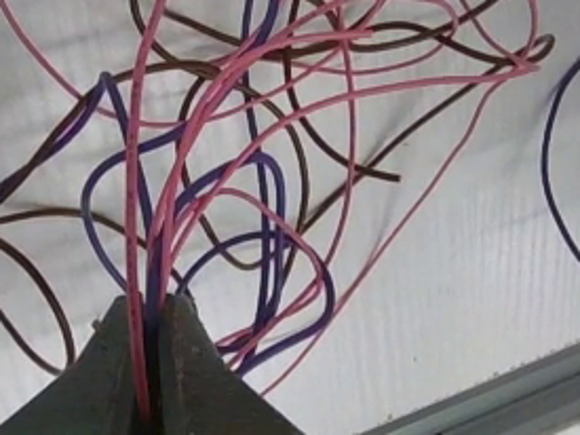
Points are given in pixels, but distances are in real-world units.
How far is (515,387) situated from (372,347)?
0.076 m

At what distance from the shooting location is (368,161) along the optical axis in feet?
0.837

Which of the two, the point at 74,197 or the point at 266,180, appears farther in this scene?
the point at 266,180

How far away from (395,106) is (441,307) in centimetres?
8.0

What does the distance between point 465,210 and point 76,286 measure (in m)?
0.130

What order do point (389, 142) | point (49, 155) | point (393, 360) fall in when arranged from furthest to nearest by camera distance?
point (393, 360) > point (389, 142) > point (49, 155)

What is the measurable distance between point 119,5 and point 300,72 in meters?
0.056

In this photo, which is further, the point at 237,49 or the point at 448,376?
the point at 448,376

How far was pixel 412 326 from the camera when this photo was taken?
294mm

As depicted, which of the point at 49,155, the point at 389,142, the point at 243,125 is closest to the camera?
the point at 49,155

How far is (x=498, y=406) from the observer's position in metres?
0.336

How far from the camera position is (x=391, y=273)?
0.913 ft

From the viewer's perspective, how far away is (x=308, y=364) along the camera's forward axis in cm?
27.9

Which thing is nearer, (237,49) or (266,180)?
(237,49)

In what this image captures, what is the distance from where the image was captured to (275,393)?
27.7cm

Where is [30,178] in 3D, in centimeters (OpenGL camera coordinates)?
(-6.8, 1.0, -20.6)

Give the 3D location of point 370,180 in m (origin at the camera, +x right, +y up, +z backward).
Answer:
(0.022, 0.011, -0.258)

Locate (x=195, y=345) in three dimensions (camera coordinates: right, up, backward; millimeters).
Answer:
(-14, -18, -113)

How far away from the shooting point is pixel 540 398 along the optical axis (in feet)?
1.131

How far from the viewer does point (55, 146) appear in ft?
0.676

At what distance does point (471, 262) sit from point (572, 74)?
68mm

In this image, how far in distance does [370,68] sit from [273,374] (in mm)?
103

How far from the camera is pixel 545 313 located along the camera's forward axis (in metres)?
0.322
